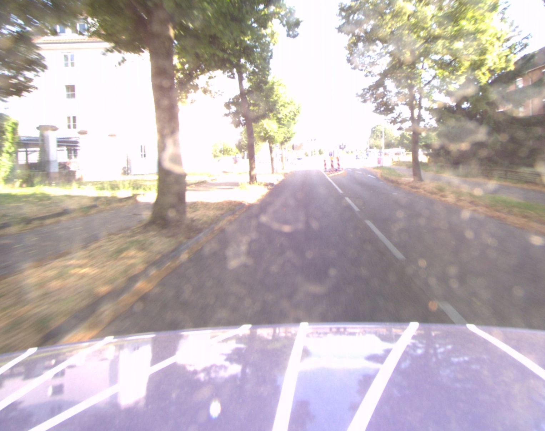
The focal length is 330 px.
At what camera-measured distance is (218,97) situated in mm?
18897

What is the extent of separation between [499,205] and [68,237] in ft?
35.2

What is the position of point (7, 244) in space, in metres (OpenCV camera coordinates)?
(-5.15, 0.48, 7.20)

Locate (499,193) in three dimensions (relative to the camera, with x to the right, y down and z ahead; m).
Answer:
(8.93, -0.82, 11.87)

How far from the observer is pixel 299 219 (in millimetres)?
8989

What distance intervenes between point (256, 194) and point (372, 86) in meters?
8.31

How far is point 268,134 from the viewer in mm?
25687

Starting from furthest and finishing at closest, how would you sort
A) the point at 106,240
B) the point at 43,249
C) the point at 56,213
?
the point at 56,213 > the point at 106,240 > the point at 43,249

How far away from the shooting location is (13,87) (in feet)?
30.6

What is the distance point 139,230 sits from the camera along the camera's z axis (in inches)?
310

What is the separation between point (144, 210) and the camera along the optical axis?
11264mm

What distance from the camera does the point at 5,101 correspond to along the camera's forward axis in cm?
911

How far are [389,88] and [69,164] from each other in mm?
24723

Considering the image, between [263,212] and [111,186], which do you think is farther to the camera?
[111,186]

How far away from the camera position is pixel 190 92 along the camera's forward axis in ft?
55.5

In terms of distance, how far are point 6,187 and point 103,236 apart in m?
14.2

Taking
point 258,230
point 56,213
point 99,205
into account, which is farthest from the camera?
point 99,205

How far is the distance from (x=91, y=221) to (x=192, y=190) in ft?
25.4

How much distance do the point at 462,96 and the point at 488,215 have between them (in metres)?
20.4

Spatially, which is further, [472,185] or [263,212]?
[472,185]

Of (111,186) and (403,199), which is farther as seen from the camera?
(111,186)

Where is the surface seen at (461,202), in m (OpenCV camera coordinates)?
(6.22, -0.43, 10.08)

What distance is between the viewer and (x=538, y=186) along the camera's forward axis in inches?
469
